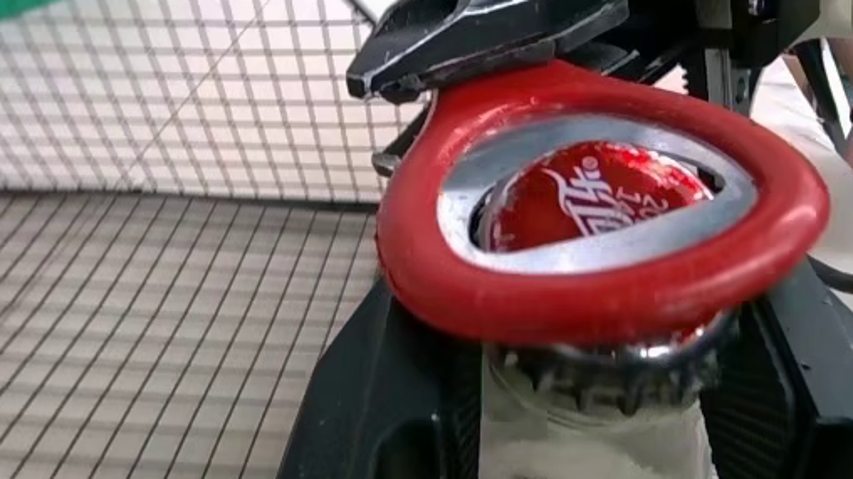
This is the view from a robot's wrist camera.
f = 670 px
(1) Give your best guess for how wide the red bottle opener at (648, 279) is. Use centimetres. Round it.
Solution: 4 centimetres.
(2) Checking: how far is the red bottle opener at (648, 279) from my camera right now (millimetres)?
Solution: 57 millimetres.
